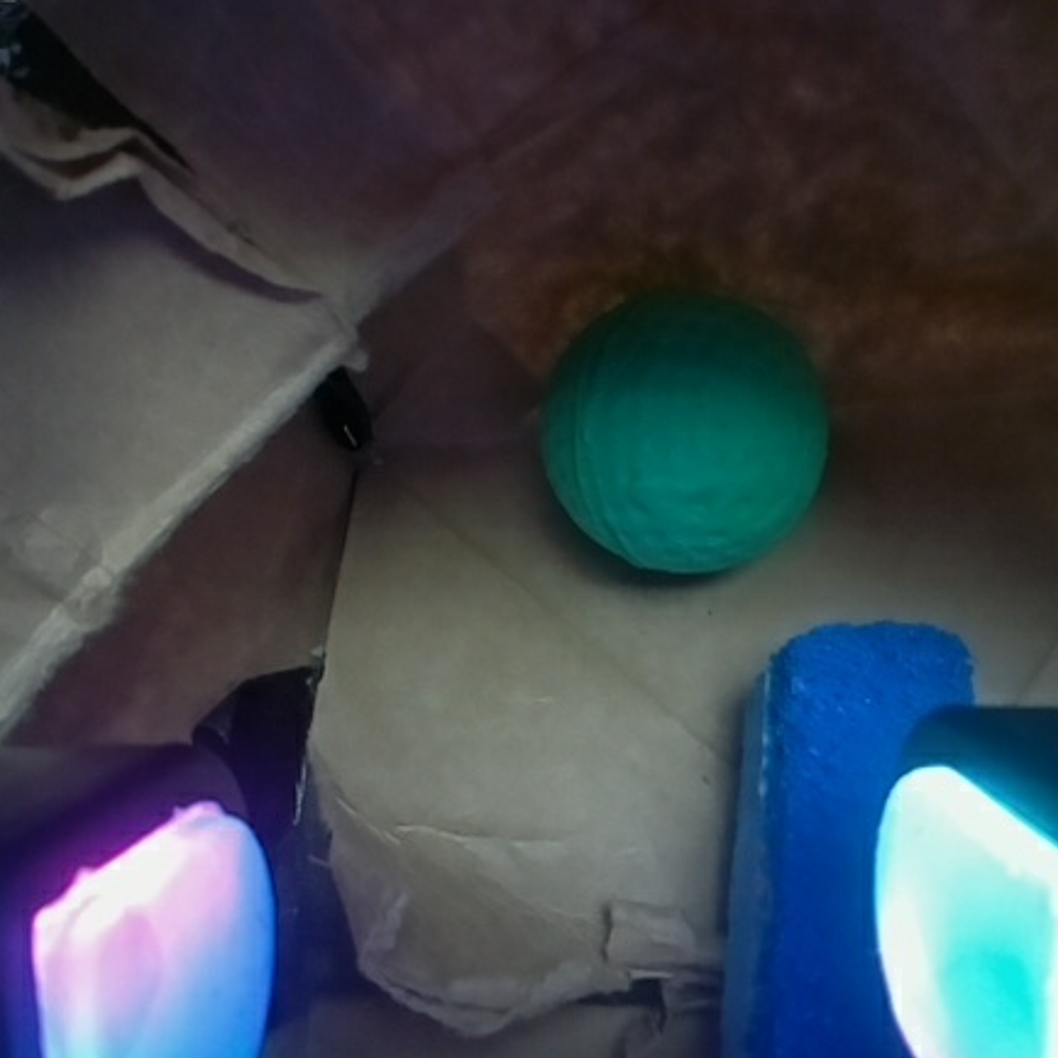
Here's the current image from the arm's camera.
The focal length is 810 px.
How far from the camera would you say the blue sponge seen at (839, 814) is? 8.4 centimeters.
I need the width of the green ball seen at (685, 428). 3.9 centimeters.
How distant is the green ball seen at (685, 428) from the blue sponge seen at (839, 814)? 4.8 centimeters.
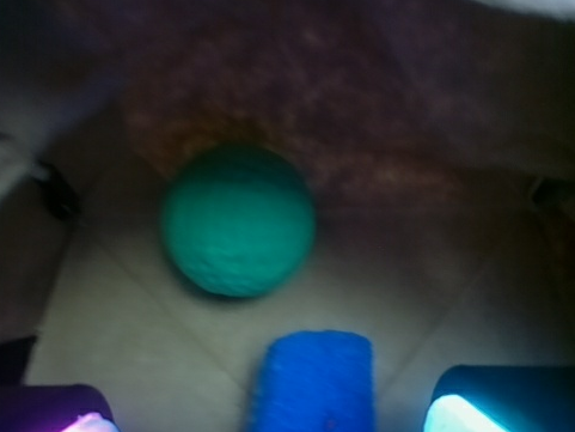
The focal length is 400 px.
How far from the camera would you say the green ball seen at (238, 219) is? 9.2 centimeters.
